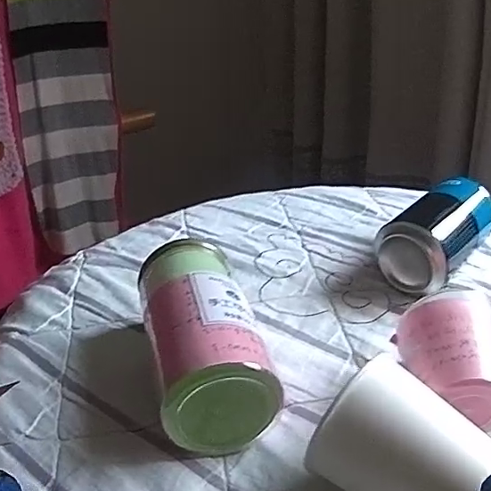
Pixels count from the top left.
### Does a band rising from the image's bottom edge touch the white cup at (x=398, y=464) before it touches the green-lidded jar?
yes

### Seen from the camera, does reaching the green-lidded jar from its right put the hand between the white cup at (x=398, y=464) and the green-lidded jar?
yes

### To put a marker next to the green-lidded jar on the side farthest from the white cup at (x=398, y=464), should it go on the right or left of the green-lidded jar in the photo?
left

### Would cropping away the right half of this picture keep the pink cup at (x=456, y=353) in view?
no

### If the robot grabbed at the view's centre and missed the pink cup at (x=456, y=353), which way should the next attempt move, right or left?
right

